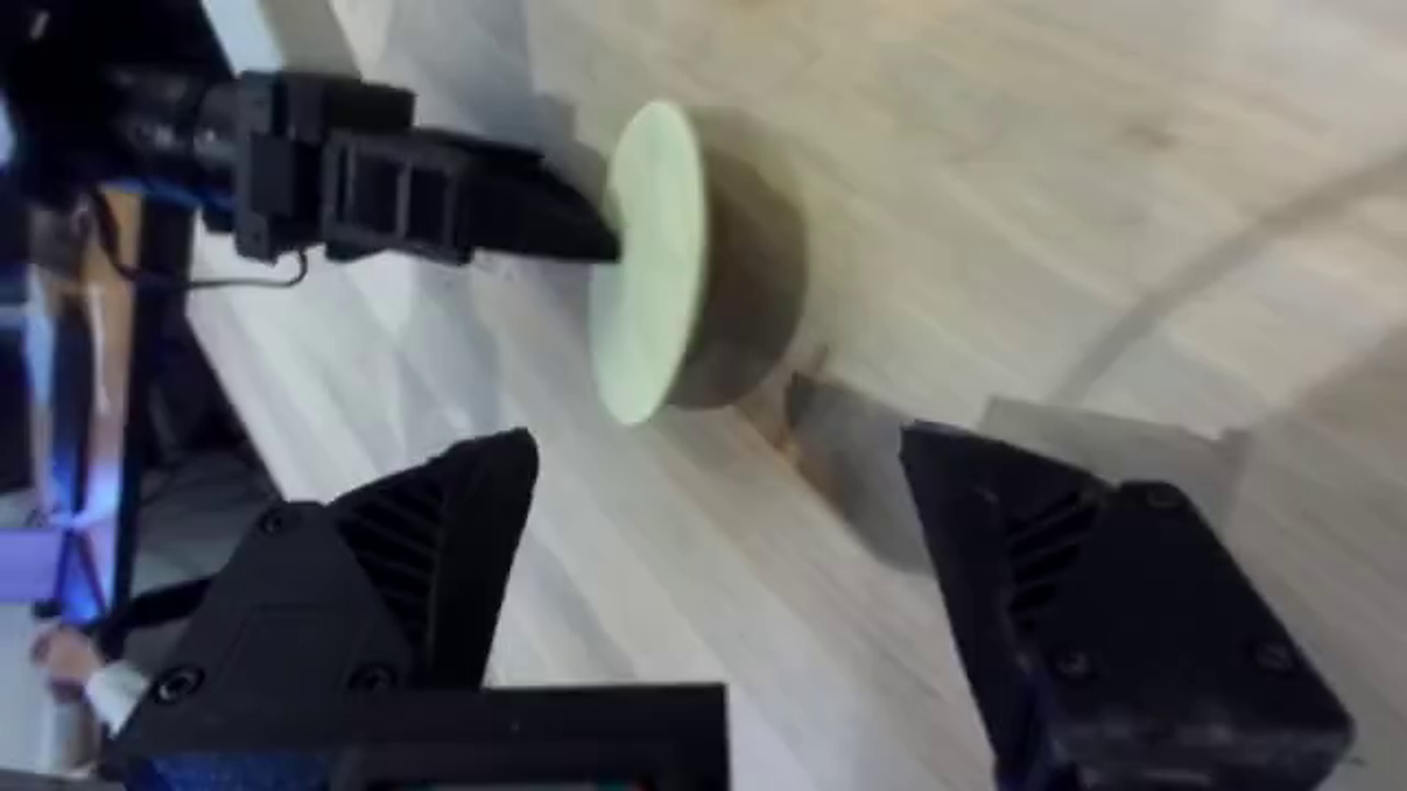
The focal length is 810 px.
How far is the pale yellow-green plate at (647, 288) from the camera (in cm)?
27.3
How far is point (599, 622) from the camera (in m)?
0.37
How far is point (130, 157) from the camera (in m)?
0.30
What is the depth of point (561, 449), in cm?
37.4
